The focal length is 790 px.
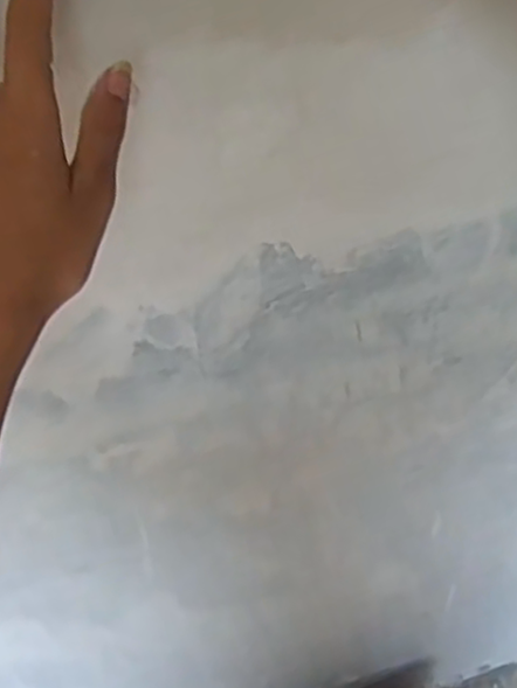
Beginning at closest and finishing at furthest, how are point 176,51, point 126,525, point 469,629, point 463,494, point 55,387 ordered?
point 176,51 < point 55,387 < point 126,525 < point 463,494 < point 469,629

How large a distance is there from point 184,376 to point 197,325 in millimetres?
42

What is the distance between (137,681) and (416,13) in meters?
0.69

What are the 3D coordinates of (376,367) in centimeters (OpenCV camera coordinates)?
(8.9, 1.7, 58.5)

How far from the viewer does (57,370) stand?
512mm

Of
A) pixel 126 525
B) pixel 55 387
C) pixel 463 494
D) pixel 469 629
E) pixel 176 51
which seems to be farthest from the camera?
pixel 469 629

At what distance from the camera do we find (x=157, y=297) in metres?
0.50

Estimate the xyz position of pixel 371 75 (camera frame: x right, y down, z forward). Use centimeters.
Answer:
(6.3, -14.9, 42.9)

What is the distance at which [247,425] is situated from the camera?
23.38 inches

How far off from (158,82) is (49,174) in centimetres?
10.2

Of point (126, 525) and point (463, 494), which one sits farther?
point (463, 494)

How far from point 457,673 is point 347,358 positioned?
2.081 ft

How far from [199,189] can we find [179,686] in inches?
23.30

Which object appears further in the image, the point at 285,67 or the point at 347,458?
the point at 347,458

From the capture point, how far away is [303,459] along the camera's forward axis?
2.101 ft

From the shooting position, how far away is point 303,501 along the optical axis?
0.68 metres

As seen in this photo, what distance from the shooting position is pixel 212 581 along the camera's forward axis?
28.44 inches

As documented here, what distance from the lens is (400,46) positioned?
1.377 ft

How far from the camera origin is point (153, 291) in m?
0.50

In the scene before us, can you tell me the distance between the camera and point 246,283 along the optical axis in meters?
0.51

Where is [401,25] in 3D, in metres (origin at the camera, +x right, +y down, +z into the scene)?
(0.077, -0.170, 0.412)

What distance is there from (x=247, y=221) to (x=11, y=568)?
348 millimetres
